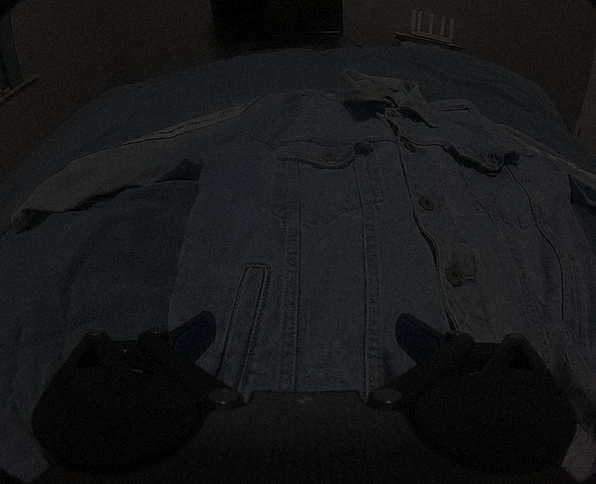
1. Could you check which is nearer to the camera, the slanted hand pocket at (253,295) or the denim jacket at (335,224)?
The slanted hand pocket.
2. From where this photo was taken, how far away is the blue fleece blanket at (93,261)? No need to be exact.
10 in.
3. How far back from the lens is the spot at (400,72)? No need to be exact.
23 in.
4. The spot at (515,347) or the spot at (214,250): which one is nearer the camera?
The spot at (515,347).
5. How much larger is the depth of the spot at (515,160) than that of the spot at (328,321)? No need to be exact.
4 in.
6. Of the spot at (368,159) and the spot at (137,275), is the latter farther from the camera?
Nope.
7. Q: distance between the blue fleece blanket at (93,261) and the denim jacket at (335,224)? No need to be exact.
11 in.
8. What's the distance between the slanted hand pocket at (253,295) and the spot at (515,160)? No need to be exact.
16 in.
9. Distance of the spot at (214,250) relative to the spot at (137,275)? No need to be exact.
4 in.
